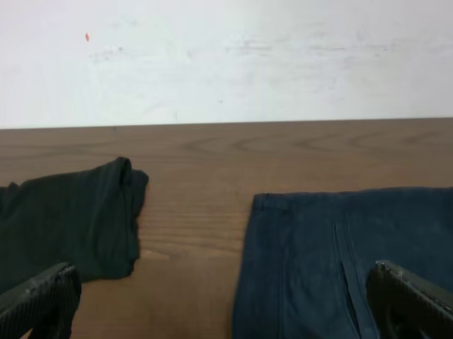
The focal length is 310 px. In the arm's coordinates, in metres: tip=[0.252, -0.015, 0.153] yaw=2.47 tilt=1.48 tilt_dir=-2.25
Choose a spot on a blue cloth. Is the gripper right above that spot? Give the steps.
Blue cloth: pixel (384, 250)
Where the gripper would land: below the picture
Gap right in the picture ~ 0.168 m
Gap up in the picture ~ 0.164 m
Picture right, in the arm's axes = (cos(yaw), sin(yaw)) = (cos(2.47), sin(2.47)) = (-0.783, 0.622)
Picture up, in the arm's axes = (-sin(yaw), cos(yaw)) = (-0.622, -0.783)
Move = gap right * picture right + gap up * picture up = 0.168 * (-0.783, 0.622) + 0.164 * (-0.622, -0.783) = (-0.234, -0.024) m
Goal = tip + move = (0.252, -0.015) + (-0.234, -0.024) = (0.018, -0.039) m
Length of the move = sqrt((-0.234)**2 + (-0.024)**2) = 0.235 m
Lined up (within 0.02 m)? 0.235 >= 0.02, so no
